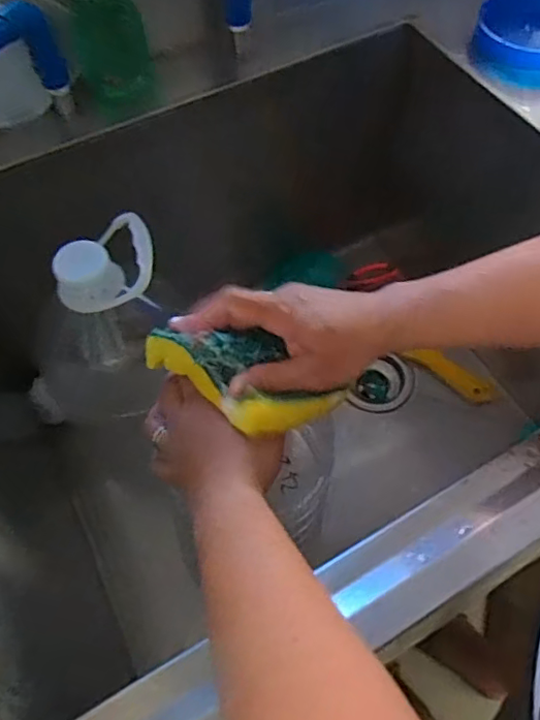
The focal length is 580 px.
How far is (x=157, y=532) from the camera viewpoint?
799 mm

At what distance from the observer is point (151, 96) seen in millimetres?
601

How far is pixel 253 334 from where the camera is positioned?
16.94 inches

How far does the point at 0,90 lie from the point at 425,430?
0.657 m

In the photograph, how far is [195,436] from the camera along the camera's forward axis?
42.3 centimetres

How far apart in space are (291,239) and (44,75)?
0.443m

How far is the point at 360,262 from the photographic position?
38.80 inches

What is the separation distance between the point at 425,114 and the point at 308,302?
46.4 cm

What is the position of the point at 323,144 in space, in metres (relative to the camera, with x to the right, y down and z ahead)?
(0.076, -0.304, 0.785)

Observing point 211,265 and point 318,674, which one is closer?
point 318,674

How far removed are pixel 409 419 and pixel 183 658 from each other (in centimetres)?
53.8

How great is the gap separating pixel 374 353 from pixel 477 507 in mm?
120

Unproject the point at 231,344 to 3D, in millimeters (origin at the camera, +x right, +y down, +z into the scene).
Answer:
(-27, -13, 426)

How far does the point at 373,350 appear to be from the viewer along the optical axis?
0.405m

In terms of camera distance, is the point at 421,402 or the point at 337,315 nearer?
the point at 337,315

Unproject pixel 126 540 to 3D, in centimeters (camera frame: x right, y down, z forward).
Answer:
(-18.3, 22.8, 76.9)

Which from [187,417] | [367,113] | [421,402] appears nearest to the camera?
[187,417]

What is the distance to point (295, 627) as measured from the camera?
278mm

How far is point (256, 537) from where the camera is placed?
1.097 feet

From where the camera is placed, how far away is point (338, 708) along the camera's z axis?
0.792 feet

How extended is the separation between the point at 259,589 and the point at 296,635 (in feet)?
0.106

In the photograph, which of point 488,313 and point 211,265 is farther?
point 211,265

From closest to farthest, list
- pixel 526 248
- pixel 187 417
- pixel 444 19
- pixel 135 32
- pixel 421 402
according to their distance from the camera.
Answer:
pixel 526 248 < pixel 187 417 < pixel 135 32 < pixel 444 19 < pixel 421 402
